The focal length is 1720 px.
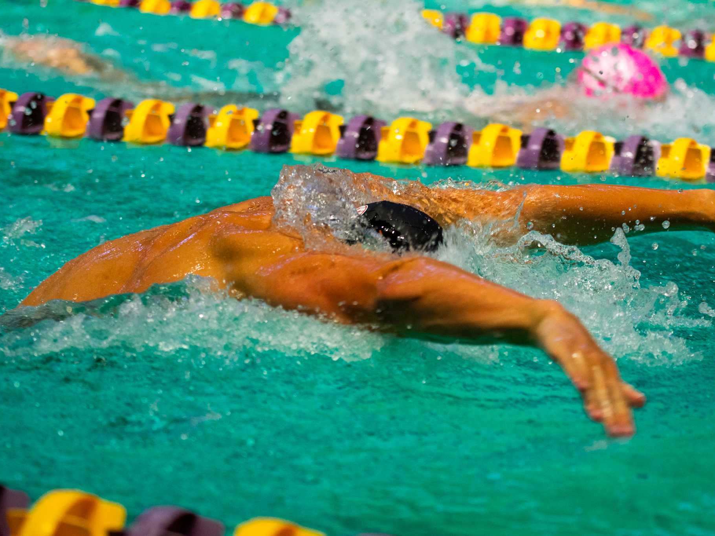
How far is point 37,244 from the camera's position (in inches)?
243

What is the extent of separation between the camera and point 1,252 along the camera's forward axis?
6.03 meters

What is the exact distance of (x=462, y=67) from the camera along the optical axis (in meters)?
10.4

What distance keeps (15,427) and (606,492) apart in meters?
1.31

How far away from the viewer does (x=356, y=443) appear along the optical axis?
12.2 ft

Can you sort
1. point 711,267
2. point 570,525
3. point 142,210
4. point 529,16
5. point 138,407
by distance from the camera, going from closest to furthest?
point 570,525 < point 138,407 < point 711,267 < point 142,210 < point 529,16

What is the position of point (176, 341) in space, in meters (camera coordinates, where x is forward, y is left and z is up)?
(4.28, 0.45, -0.18)

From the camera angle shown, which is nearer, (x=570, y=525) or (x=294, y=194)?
(x=570, y=525)

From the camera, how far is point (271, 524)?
115 inches

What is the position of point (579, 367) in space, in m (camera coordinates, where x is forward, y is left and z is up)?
(2.65, -0.34, -0.15)

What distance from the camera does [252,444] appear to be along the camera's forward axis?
3.67 meters

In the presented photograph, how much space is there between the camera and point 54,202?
6.94 m

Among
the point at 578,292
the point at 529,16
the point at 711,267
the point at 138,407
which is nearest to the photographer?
the point at 138,407

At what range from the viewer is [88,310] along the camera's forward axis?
429cm

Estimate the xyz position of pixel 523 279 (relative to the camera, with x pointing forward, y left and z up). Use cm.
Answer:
(474, -46, -3)

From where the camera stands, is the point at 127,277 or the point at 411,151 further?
the point at 411,151

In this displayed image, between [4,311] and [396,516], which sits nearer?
[396,516]

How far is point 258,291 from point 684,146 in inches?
174

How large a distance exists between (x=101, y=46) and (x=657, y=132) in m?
4.01

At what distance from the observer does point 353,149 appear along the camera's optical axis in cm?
813

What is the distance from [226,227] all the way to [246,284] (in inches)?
9.5

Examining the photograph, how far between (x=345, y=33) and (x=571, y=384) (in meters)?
6.50

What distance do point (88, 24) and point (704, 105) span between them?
4.50 meters
